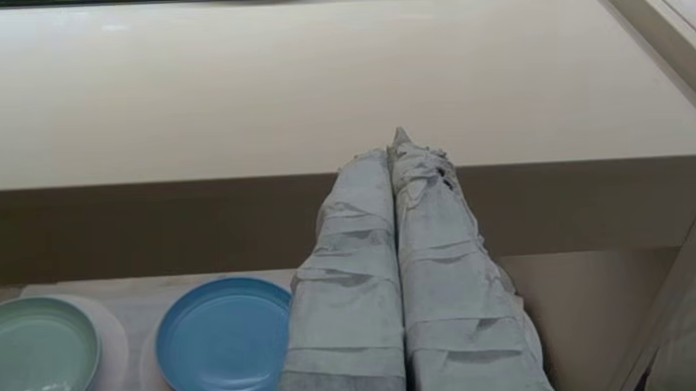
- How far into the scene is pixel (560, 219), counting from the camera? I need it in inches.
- 18.5 inches
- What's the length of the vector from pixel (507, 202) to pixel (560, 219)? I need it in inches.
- 2.0 inches
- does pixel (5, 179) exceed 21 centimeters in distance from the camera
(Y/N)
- Y
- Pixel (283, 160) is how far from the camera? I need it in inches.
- 16.9 inches
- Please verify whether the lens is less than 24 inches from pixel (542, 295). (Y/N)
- N
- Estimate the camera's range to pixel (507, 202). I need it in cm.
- 45.2 centimeters
